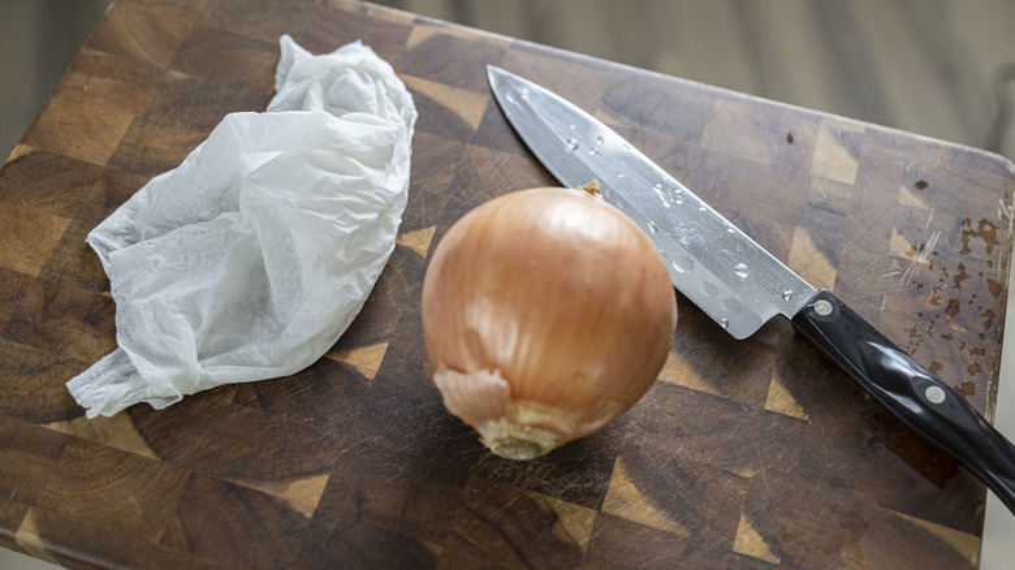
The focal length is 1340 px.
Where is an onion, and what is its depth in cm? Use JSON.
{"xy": [545, 316], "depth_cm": 42.2}
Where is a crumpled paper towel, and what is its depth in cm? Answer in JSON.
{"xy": [258, 236], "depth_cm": 49.5}
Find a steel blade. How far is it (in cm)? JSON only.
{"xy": [656, 210], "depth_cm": 51.3}
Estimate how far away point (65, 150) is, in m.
0.535
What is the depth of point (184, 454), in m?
0.479
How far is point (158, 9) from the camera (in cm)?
56.9
